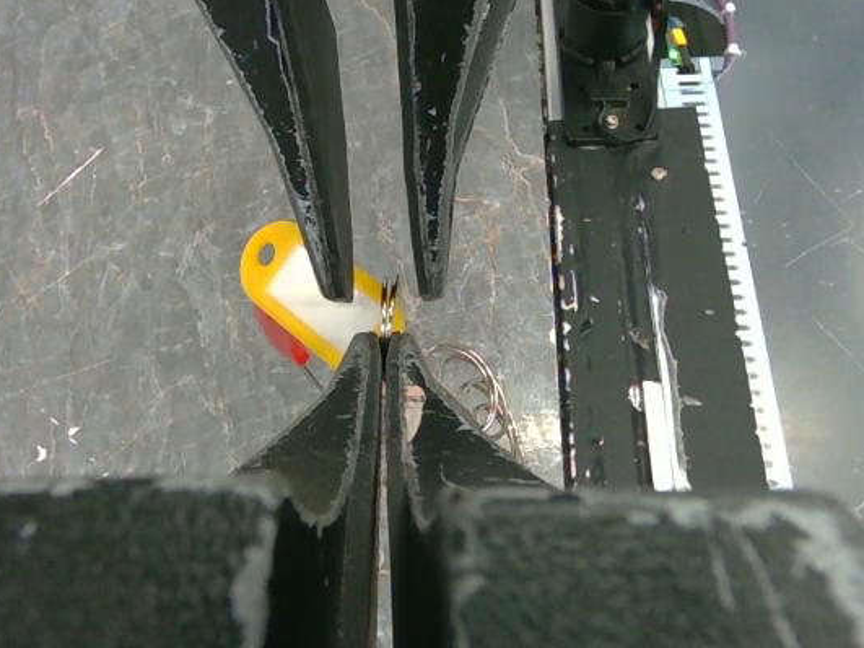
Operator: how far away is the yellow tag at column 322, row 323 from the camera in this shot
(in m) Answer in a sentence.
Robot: The yellow tag at column 322, row 323 sits about 0.157 m away.
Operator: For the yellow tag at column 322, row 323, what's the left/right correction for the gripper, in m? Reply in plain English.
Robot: Roughly 0.014 m left for the yellow tag at column 322, row 323.
